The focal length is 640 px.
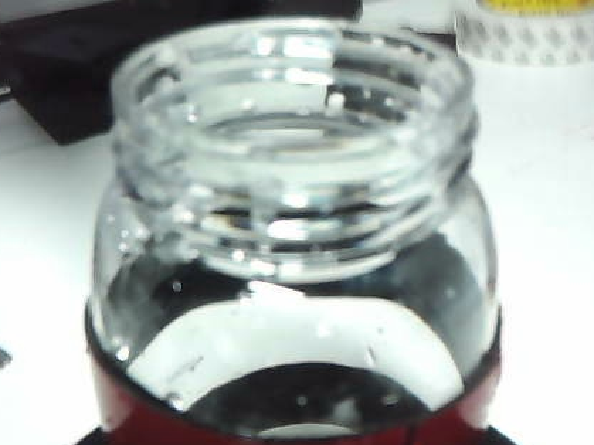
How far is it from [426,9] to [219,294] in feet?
1.666

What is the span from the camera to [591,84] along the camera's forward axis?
1.289 ft

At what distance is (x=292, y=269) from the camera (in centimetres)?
7.4

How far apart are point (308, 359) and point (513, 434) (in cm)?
13.6

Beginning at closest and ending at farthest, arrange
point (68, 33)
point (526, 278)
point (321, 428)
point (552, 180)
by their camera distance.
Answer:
point (321, 428) < point (526, 278) < point (552, 180) < point (68, 33)

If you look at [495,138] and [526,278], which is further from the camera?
[495,138]

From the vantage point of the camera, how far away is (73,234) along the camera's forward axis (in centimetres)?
29.5

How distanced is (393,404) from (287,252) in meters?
0.021

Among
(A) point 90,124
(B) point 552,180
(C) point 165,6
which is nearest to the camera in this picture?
(B) point 552,180

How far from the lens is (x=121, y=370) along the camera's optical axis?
3.07 inches

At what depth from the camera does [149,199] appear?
0.081 m

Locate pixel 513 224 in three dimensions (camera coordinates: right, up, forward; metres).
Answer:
(0.091, -0.001, 0.275)

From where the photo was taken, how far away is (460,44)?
0.449m

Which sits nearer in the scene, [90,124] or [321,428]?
[321,428]

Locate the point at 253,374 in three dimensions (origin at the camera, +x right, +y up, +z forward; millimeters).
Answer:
(-5, -17, 72)

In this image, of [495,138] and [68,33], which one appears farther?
[68,33]

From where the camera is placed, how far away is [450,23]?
50.4 centimetres

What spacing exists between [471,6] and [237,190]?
0.424m

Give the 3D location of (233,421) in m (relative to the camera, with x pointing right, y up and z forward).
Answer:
(-0.007, -0.022, 0.070)

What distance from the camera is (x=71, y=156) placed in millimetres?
363

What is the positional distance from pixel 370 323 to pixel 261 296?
13 mm

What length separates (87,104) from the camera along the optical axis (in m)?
0.390

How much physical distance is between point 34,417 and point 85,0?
3.530m
